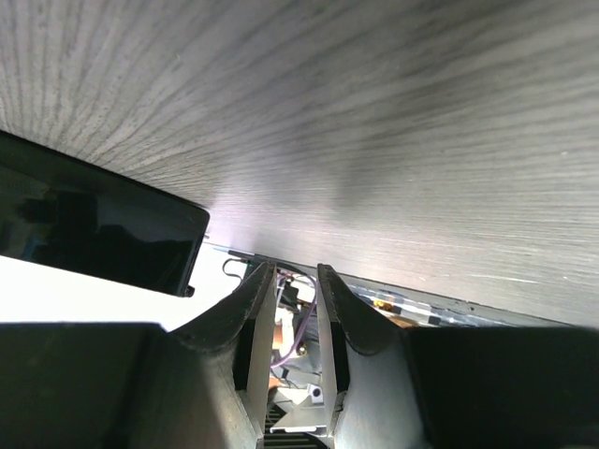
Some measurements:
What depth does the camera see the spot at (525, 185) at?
~2.5 inches.
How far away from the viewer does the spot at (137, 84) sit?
~2.7 inches.
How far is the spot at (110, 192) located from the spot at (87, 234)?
~0.9 inches.
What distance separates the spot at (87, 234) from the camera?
~6.9 inches.
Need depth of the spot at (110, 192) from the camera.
~6.9 inches.
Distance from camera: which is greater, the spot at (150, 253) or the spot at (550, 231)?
The spot at (150, 253).
